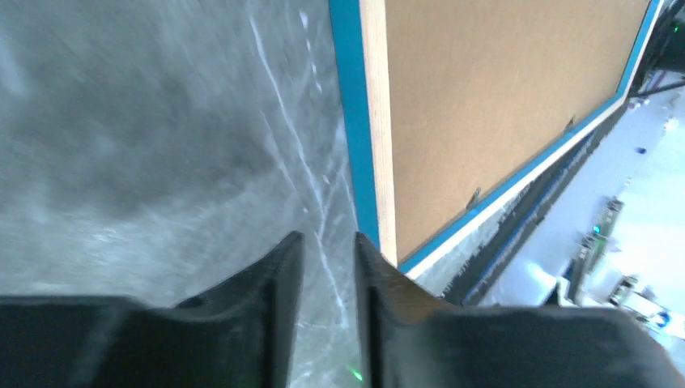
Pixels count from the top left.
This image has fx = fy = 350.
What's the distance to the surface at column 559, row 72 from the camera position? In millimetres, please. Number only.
309
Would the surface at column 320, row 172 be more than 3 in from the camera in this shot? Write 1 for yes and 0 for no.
1
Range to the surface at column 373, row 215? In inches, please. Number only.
8.4
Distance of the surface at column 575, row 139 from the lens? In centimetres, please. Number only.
39.3
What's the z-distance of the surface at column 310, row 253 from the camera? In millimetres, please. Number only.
214
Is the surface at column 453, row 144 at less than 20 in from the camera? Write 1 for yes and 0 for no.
1
